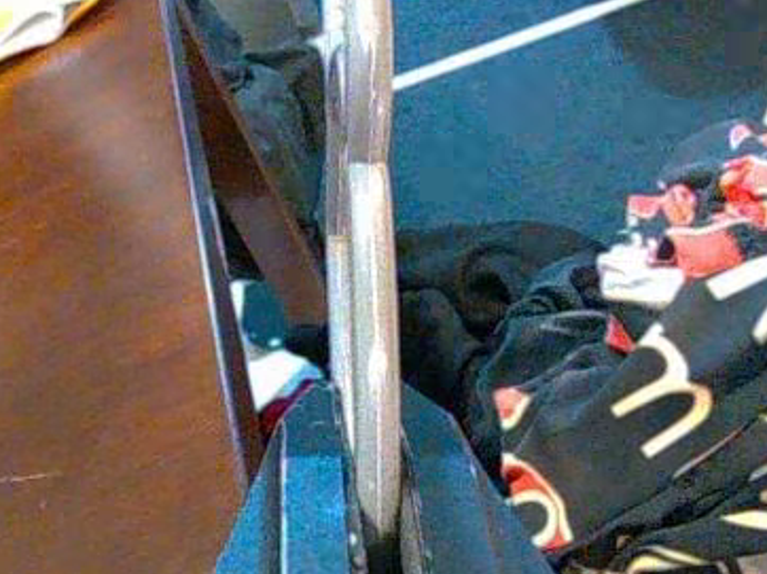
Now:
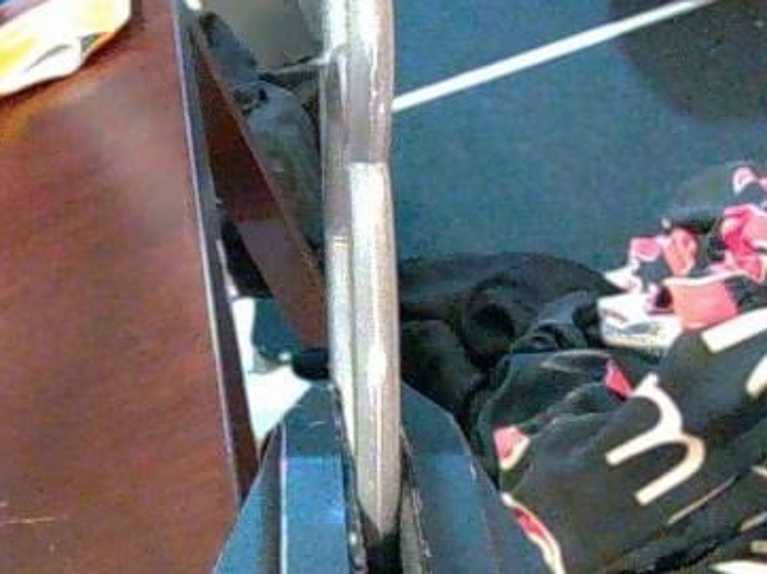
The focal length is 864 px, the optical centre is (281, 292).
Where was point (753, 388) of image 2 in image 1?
[760, 335]
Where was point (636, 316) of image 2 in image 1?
[637, 271]
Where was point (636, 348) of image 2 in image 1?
[638, 302]
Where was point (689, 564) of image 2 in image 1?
[697, 516]
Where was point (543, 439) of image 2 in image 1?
[544, 397]
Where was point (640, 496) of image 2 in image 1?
[646, 449]
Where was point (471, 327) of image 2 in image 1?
[466, 294]
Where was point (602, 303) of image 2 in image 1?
[601, 260]
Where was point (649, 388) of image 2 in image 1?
[654, 338]
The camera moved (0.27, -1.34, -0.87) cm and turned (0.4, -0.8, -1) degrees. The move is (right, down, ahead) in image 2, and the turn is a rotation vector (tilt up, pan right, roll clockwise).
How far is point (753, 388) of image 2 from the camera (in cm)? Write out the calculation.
In image 1: (760, 335)
Lens distortion: small
With the camera's turn undone = (760, 335) rotated by (-0.4, 0.8, 1) degrees = (775, 350)
Shift in y = 350 - 388 = -38 px
Pixels from centre = 350 - 292 = 58 px
Depth = (focal length · move down - pixels from centre · move ahead) / shift = (864 · (-1.34) - 58 · (-0.87)) / (-38) = (-1157.76 - (-50.46)) / (-38) = -1107.3 / (-38) = 29.1 cm
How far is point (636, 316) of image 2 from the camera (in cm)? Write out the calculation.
In image 1: (637, 271)
Lens distortion: small
With the camera's turn undone = (637, 271) rotated by (-0.4, 0.8, 1) degrees = (651, 283)
Shift in y = 283 - 316 = -33 px
Pixels from centre = 283 - 292 = -9 px
Depth = (focal length · move down - pixels from centre · move ahead) / shift = (864 · (-1.34) - (-9) · (-0.87)) / (-33) = (-1157.76 - 7.83) / (-33) = -1165.59 / (-33) = 35.3 cm
